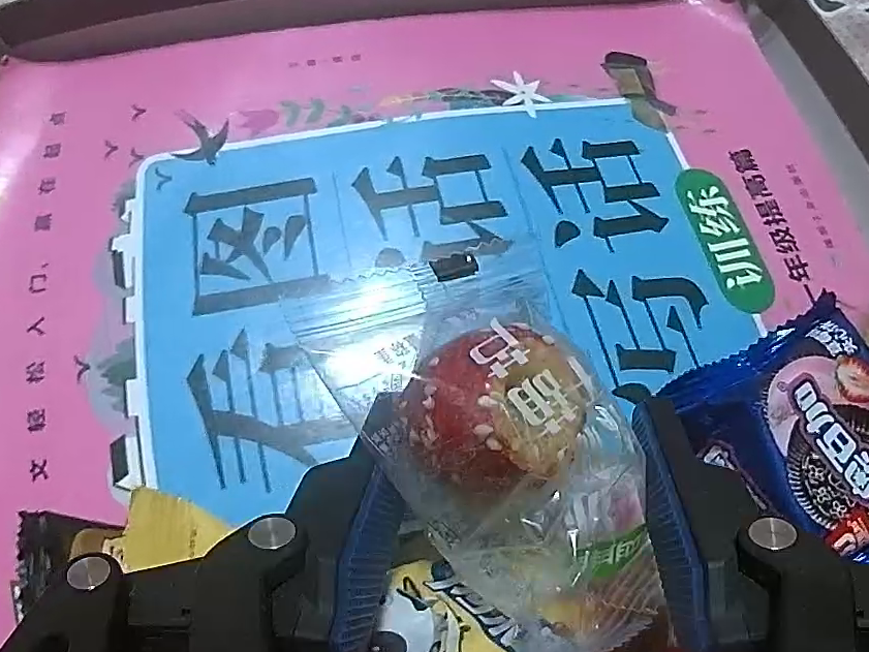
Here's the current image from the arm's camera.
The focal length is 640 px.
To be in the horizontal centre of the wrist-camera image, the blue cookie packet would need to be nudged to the left.
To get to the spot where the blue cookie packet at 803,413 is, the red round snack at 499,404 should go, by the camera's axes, 6.8 centimetres to the right, 1.5 centimetres down and 4.0 centimetres forward.
